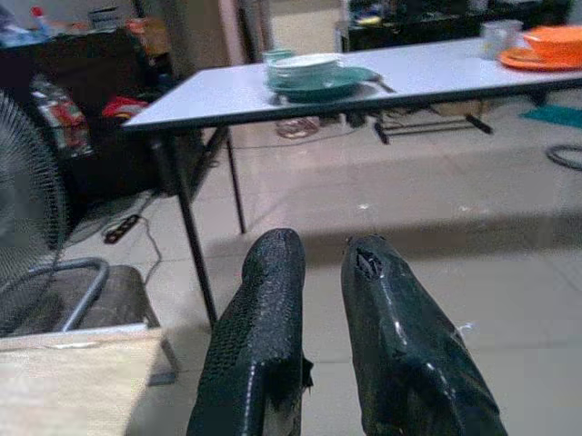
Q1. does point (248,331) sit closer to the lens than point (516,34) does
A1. Yes

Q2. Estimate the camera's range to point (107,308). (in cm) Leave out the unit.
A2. 71.1

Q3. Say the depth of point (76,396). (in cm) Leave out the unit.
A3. 23.6

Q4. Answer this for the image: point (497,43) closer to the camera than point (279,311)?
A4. No

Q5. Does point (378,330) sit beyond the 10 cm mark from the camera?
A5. No

